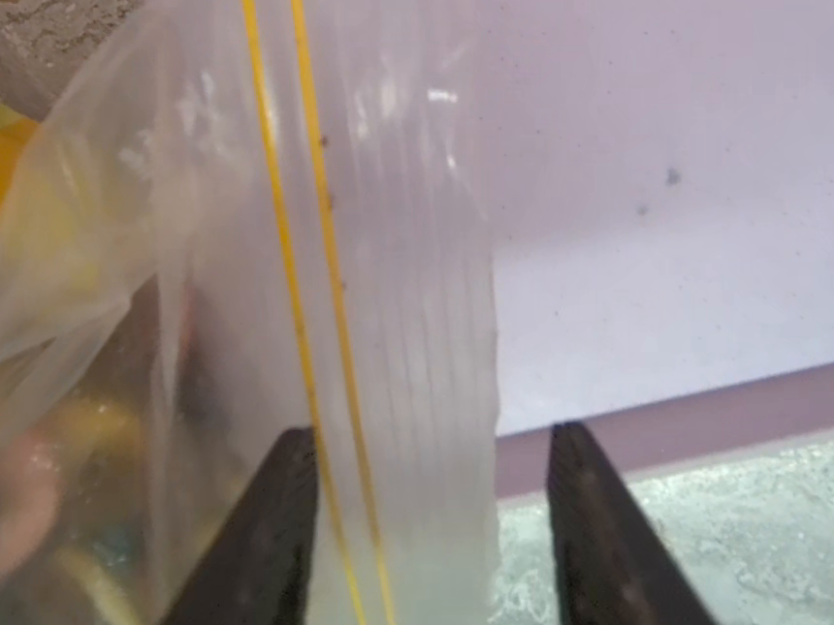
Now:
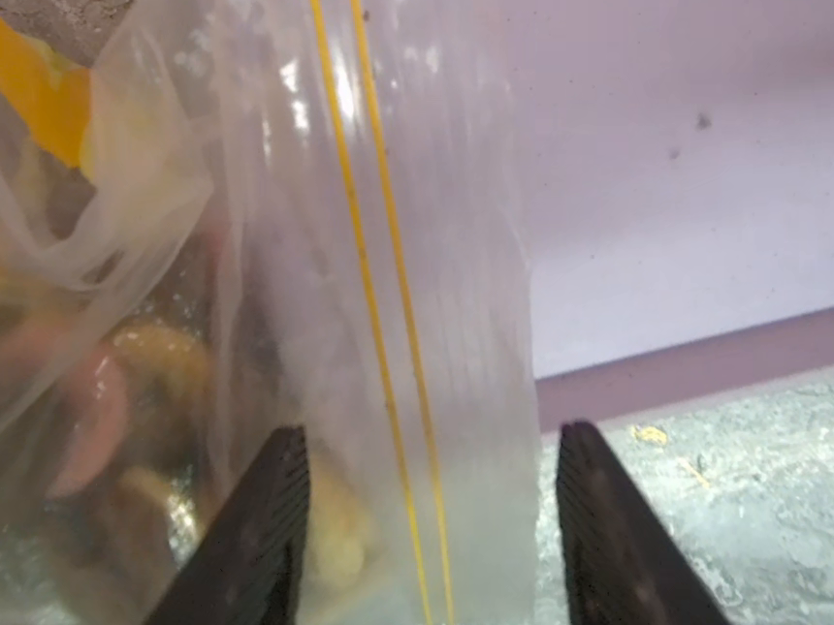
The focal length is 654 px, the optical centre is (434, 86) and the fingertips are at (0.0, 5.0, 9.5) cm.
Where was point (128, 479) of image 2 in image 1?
[60, 561]
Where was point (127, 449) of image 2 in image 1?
[62, 527]
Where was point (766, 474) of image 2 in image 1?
[728, 536]
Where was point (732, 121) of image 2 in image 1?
[702, 173]
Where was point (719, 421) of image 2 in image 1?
[681, 483]
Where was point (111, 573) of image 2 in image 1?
out of view
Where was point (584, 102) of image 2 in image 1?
[550, 150]
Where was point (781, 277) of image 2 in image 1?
[749, 337]
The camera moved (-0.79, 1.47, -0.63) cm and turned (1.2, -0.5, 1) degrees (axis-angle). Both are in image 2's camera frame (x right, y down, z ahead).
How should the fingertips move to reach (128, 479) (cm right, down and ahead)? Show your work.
In image 1: (60, 561)
Lens distortion: small
Without the rotation = (60, 561) rotated by (-1.2, 0.5, -1) degrees = (70, 586)
Disparity in y = 586 - 479 = 107 px
Pixels from centre = 586 - 86 = 500 px
Depth = (focal length * move down - pixels from centre * move ahead) / disparity = (654 * 1.47 - 500 * (-0.63)) / 107 = (961.38 - (-315)) / 107 = 1276.38 / 107 = 11.9 cm
Right of the camera ≈ -5.6 cm
Down from the camera ≈ 6.7 cm
From the fingertips = (right, down, depth) - fingertips = (-5.6, 6.7, 11.9) - (0.0, 5.0, 9.5) = (-5.6, 1.7, 2.4) cm
Between the fingers? no
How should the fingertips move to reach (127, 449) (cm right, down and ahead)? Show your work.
In image 1: (62, 527)
Lens distortion: small
Without the rotation = (62, 527) rotated by (-1.2, 0.5, -1) degrees = (72, 551)
Disparity in y = 551 - 449 = 102 px
Pixels from centre = 551 - 86 = 465 px
Depth = (focal length * move down - pixels from centre * move ahead) / disparity = (654 * 1.47 - 465 * (-0.63)) / 102 = (961.38 - (-292.95)) / 102 = 1254.33 / 102 = 12.3 cm
Right of the camera ≈ -5.8 cm
Down from the camera ≈ 6.4 cm
From the fingertips = (right, down, depth) - fingertips = (-5.8, 6.4, 12.3) - (0.0, 5.0, 9.5) = (-5.8, 1.4, 2.8) cm
Between the fingers? no
